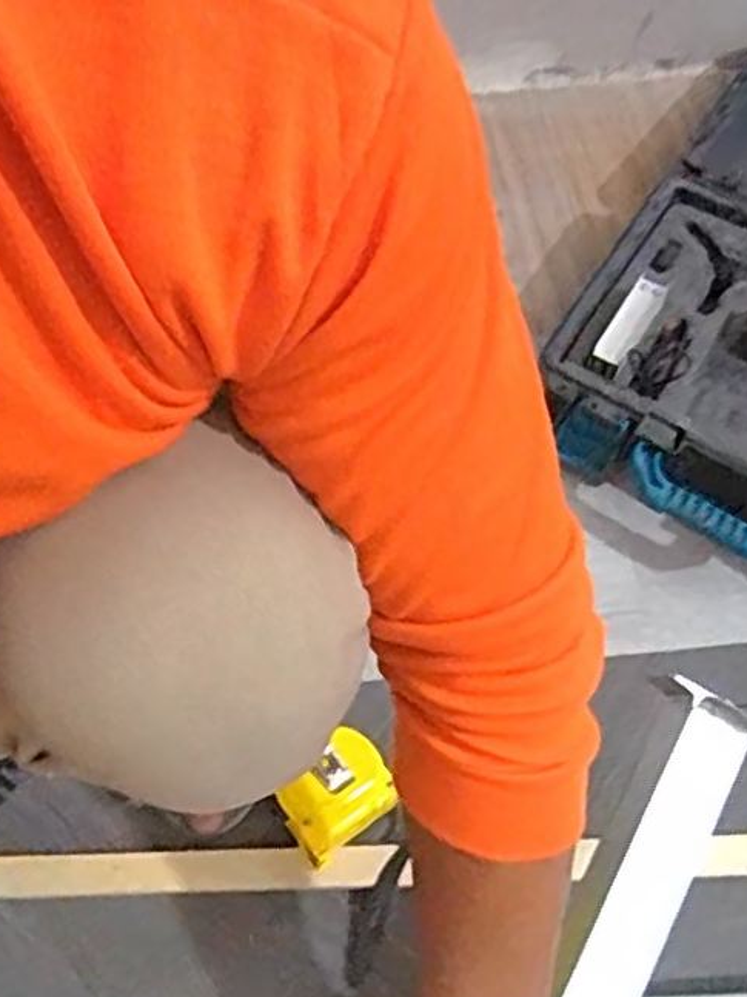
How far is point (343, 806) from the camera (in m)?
0.60
